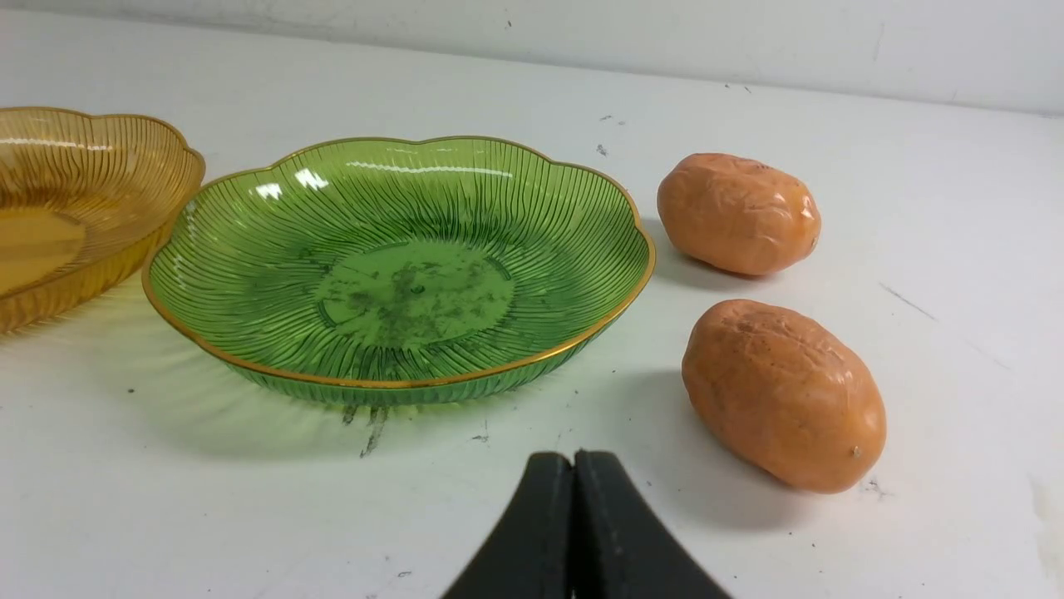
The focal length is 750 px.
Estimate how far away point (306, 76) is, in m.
0.688
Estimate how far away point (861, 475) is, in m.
0.282
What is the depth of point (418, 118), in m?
0.619
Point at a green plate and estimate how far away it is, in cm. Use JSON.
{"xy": [248, 250], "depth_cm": 41.2}
